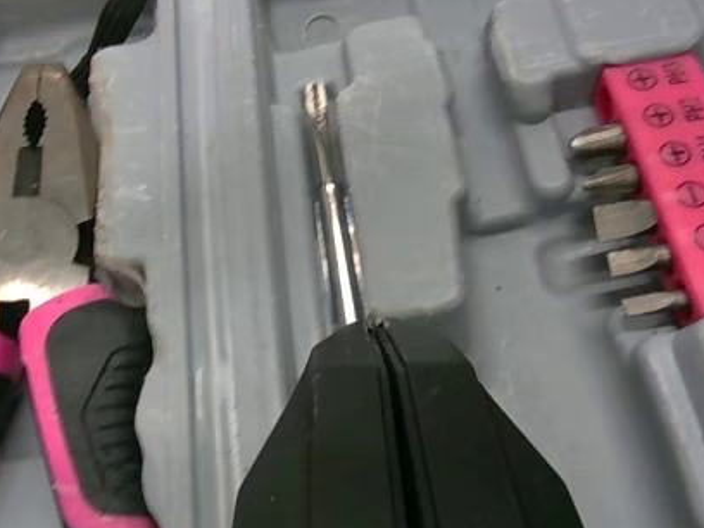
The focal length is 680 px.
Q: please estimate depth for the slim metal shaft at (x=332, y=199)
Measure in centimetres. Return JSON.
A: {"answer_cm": 11.7}
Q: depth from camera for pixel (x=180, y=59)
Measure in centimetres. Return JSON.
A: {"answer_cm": 13.4}
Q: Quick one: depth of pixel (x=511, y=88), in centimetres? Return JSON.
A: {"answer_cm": 12.2}
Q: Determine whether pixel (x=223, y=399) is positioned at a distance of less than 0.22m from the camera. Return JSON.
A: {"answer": true}
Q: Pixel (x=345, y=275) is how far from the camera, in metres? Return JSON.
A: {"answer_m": 0.110}
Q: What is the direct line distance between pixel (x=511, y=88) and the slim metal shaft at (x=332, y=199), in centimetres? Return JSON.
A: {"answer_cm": 3.8}
